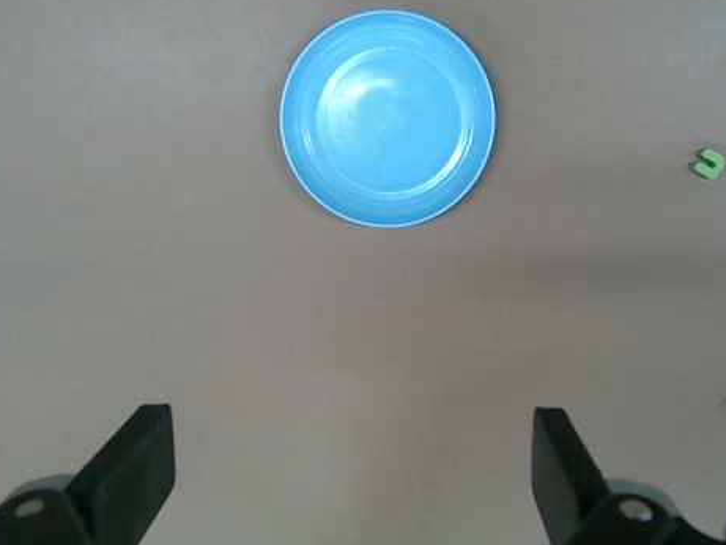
What's the along-axis gap between the gripper tips and the blue plate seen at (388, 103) (inches)? Roughly is fine. Answer: 17
The gripper should point straight at the blue plate. How far must it move in each in-plane direction (inches)? Roughly is fine. Answer: 0 to the right, 5 up
